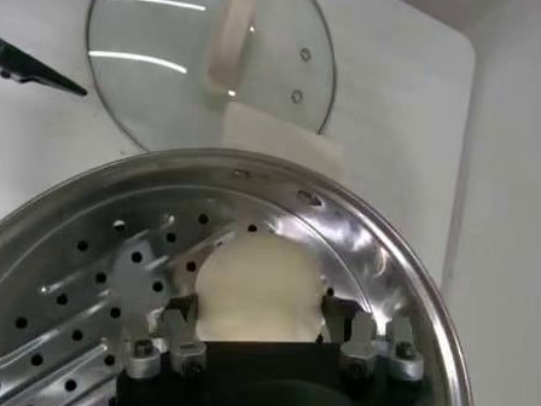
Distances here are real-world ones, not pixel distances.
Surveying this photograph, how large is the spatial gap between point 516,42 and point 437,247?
290 millimetres

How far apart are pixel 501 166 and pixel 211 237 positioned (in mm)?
402

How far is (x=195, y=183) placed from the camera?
0.816ft

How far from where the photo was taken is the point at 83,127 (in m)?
0.379

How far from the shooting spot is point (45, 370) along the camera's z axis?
21.5 cm

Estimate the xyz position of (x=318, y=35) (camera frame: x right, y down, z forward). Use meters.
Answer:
(0.056, -0.202, 0.486)

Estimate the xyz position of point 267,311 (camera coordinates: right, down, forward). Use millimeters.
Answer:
(-2, 62, 225)

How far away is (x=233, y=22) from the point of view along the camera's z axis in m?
0.377

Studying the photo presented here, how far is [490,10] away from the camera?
61.2cm

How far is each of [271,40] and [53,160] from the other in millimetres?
273

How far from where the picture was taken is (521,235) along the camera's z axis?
0.448 metres

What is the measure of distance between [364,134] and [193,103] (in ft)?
0.691

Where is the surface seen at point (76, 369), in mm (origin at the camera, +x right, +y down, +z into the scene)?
(-114, 97, 222)

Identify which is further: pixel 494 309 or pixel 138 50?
pixel 494 309

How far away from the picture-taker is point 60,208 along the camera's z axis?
8.08 inches

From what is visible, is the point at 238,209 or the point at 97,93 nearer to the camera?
the point at 238,209

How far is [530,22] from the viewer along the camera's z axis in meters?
0.535

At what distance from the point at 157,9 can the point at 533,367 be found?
0.522 meters

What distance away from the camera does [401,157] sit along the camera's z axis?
51.1cm

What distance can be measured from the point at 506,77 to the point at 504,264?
0.825 feet

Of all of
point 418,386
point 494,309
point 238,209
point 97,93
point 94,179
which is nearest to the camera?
point 418,386

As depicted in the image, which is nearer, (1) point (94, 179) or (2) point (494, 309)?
(1) point (94, 179)

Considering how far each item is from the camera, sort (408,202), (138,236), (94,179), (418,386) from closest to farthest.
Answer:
(418,386) → (94,179) → (138,236) → (408,202)
